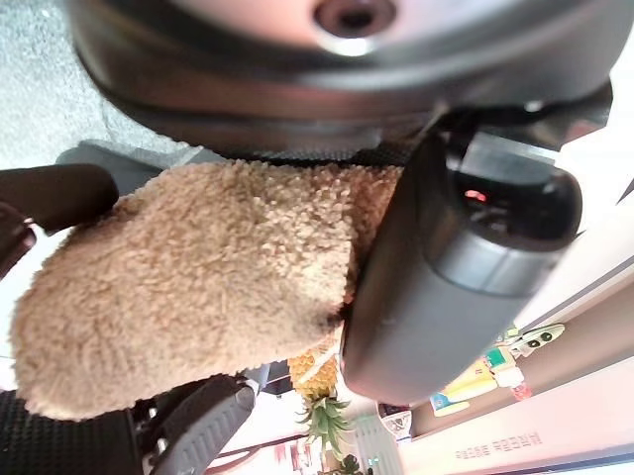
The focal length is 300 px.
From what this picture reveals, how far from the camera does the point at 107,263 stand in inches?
4.04

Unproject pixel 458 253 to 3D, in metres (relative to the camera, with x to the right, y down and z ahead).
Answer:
(0.022, 0.001, 0.052)

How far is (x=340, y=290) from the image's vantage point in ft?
0.30

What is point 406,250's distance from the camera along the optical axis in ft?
0.20

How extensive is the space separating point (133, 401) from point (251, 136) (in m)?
0.10

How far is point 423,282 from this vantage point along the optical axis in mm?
61

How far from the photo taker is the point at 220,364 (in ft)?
0.32

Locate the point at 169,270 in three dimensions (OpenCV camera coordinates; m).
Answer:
(-0.055, 0.008, 0.102)

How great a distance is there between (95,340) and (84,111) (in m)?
0.67

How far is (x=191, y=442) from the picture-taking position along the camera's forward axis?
14.2 centimetres

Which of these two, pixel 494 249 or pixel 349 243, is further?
pixel 349 243

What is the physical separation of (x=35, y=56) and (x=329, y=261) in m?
0.69

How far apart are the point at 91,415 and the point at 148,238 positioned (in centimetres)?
5.9

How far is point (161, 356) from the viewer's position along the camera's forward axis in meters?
0.09

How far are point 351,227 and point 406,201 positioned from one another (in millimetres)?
27

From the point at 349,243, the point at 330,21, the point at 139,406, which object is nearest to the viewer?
the point at 330,21

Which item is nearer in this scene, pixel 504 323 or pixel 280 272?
pixel 504 323

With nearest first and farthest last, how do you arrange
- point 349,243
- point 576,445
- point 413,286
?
1. point 413,286
2. point 349,243
3. point 576,445

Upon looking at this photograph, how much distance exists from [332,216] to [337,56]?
0.159 feet

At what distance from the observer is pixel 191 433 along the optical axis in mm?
143

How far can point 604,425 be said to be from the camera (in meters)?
1.20

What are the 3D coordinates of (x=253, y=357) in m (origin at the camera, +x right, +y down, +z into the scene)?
(-0.026, 0.035, 0.098)

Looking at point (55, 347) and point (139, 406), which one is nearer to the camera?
point (55, 347)
